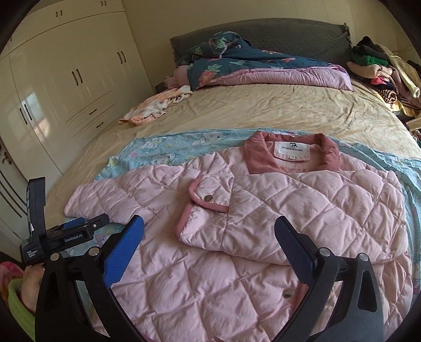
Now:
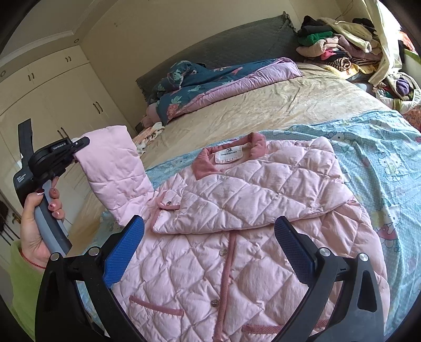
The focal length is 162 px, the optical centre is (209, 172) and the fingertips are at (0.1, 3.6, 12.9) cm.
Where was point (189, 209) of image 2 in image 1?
[246, 219]
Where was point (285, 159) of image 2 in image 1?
[367, 185]
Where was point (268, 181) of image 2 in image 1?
[354, 208]
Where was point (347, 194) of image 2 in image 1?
[407, 245]
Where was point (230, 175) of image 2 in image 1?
[308, 184]
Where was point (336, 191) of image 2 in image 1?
[403, 240]
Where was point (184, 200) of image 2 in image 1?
[238, 202]
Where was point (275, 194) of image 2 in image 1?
[360, 228]
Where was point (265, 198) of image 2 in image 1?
[351, 231]
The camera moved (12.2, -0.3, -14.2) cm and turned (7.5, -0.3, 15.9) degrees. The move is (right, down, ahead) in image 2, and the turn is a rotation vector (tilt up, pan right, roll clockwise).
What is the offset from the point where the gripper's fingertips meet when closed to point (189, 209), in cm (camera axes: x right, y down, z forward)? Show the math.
Match in image 1: (246, 219)
Lens distortion: small
Corrected for the turn = (246, 219) rotated by (-7.5, 0.3, -15.9) degrees = (264, 230)
Parallax in x = 264 − 189 = 75 px
Pixels from centre = 264 − 209 = 55 px
Depth = (focal length × move right − pixels from centre × move ahead) / parallax = (162 × 12.2 − 55 × (-14.2)) / 75 = (1976.4 − (-781)) / 75 = 2757.4 / 75 = 36.8 cm
Right of the camera = (x − centre x) × depth / focal length = (189 − 209) × 36.8 / 162 = -4.5 cm
Down from the camera = (y − centre y) × depth / focal length = (209 − 172) × 36.8 / 162 = 8.4 cm
Offset = (right, down, depth) − fingertips = (-4.5, 8.4, 36.8) − (0.1, 3.6, 12.9) = (-4.6, 4.8, 23.9) cm
Is that point where the fingertips would close? no
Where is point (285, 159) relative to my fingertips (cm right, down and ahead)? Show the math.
Match in image 1: (367, 185)
Lens distortion: too large to triangulate
Depth ≈ 32.7 cm
Right of the camera ≈ 16.6 cm
Down from the camera ≈ -3.0 cm
Offset = (right, down, depth) − fingertips = (16.6, -3.0, 32.7) − (0.1, 3.6, 12.9) = (16.5, -6.6, 19.8) cm
Is that point where the fingertips would close? no
